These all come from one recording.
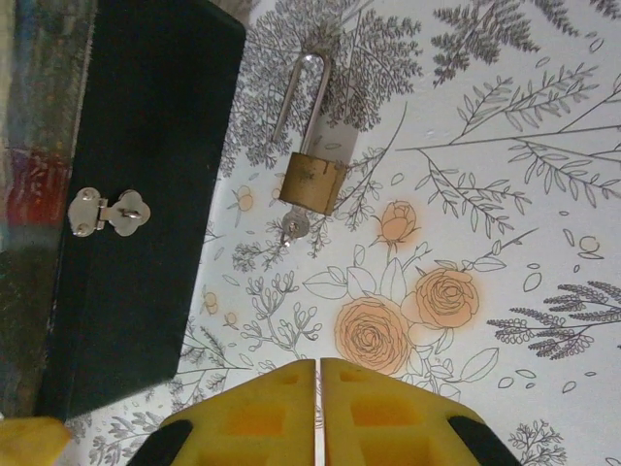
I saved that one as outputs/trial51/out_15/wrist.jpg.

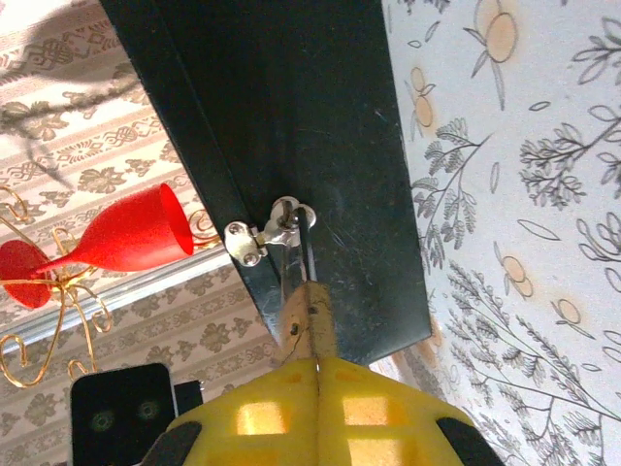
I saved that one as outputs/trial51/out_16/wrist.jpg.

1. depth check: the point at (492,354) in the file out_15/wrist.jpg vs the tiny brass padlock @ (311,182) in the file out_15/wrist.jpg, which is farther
The tiny brass padlock @ (311,182) in the file out_15/wrist.jpg
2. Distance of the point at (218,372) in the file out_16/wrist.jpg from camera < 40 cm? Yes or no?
No
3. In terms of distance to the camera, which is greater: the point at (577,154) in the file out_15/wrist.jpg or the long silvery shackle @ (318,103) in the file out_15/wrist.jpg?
The long silvery shackle @ (318,103) in the file out_15/wrist.jpg
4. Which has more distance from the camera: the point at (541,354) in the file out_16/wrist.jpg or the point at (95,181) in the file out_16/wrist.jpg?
The point at (95,181) in the file out_16/wrist.jpg
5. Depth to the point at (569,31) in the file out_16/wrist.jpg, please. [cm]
About 6.8 cm
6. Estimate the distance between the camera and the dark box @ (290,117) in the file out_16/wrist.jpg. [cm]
About 13.9 cm
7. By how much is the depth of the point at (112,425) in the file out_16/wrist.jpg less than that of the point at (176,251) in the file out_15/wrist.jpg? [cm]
6.3 cm
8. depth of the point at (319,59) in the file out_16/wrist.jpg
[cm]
About 13.2 cm
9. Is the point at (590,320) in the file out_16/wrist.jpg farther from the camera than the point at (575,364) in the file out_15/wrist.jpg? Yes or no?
No
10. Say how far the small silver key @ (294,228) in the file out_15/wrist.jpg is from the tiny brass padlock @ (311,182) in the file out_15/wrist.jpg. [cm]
About 3.1 cm
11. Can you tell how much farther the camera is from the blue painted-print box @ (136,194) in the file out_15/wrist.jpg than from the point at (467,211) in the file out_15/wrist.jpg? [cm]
About 2.5 cm
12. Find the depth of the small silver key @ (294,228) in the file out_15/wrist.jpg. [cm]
About 20.6 cm
